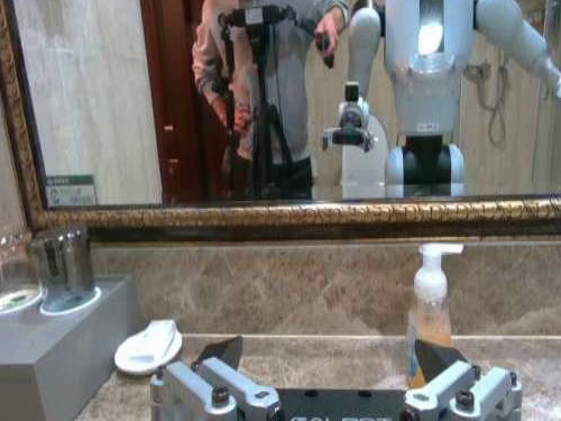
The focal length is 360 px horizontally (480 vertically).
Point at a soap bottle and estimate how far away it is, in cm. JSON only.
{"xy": [430, 321], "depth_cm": 40.7}
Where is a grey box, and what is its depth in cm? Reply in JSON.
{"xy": [26, 369], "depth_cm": 37.6}
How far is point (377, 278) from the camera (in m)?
0.506
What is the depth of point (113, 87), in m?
0.862
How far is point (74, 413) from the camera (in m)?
0.420
